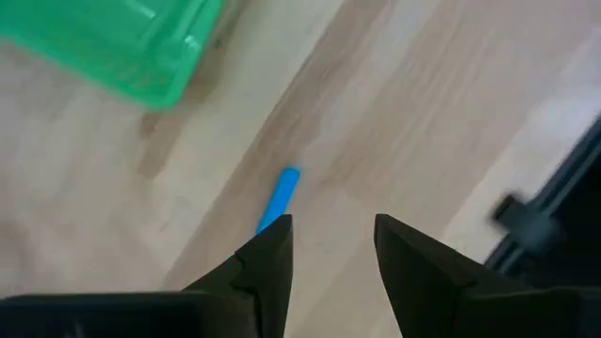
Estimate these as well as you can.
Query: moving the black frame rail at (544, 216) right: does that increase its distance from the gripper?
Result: Yes.
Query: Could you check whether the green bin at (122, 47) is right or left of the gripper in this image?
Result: Left.
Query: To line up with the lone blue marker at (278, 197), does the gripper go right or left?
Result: Left.
